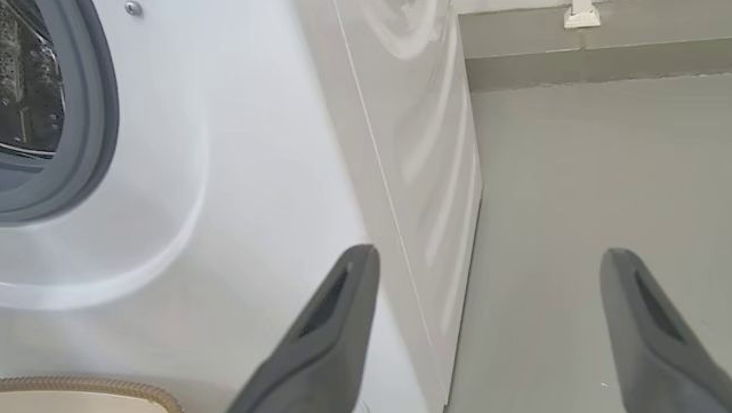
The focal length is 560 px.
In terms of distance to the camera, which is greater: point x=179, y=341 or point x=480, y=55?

The farther one is point x=480, y=55.

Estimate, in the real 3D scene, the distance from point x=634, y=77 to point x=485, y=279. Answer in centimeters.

The distance is about 51.1cm.

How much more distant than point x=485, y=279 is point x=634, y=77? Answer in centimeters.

Roughly 24.3cm farther from the camera.

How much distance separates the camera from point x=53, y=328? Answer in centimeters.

Roughly 52.0cm from the viewpoint.

